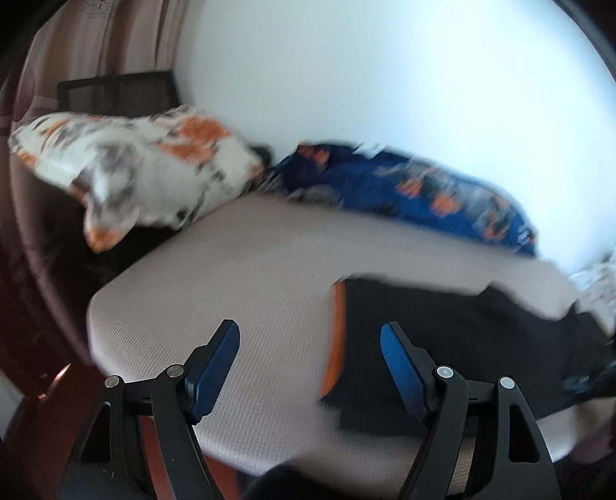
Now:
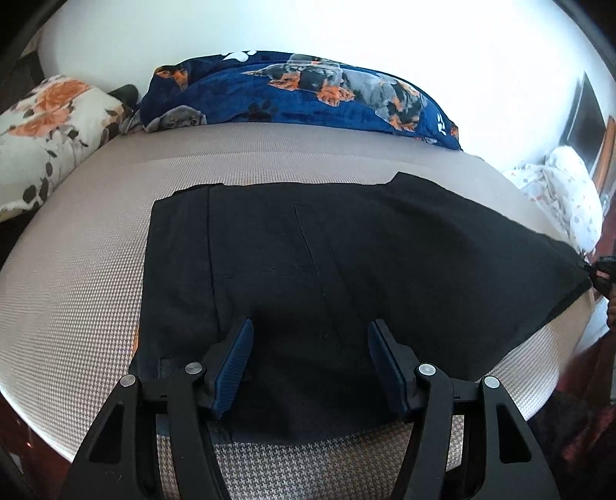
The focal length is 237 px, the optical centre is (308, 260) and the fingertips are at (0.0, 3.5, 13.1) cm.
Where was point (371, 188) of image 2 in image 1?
[469, 297]
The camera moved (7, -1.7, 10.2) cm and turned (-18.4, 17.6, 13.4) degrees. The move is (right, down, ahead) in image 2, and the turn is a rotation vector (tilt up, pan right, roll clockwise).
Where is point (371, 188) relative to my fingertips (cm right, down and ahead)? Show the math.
In image 1: (469, 297)
Lens distortion: too large to triangulate
Depth ≈ 24.8 cm
Right of the camera ≈ 7.0 cm
Down from the camera ≈ -8.0 cm
From the fingertips = (right, down, depth) - fingertips = (7.0, -8.0, 24.8) - (0.0, 3.5, 13.1) = (7.0, -11.5, 11.7) cm
If I closed now, would that point be between the fingertips? no
